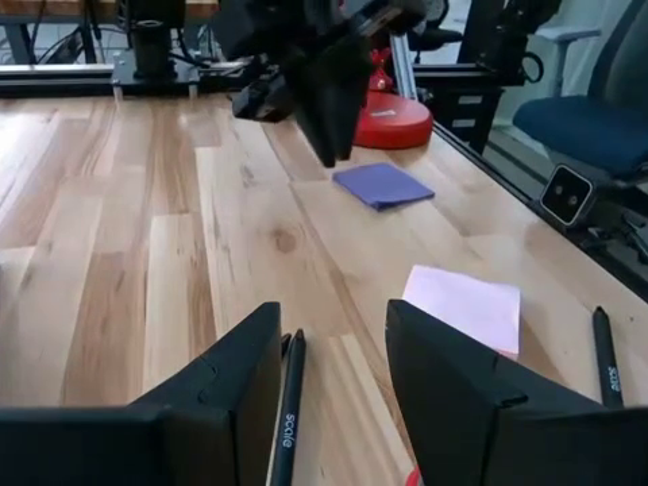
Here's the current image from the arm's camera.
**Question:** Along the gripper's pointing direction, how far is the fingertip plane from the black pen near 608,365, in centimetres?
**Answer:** 13.5 cm

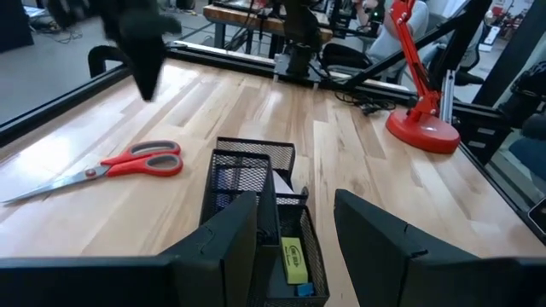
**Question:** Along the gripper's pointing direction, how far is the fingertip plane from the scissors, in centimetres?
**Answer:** 24.4 cm

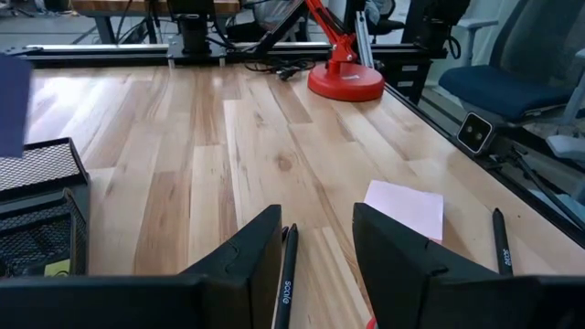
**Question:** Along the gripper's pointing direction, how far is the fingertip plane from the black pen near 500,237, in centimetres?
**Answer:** 14.8 cm

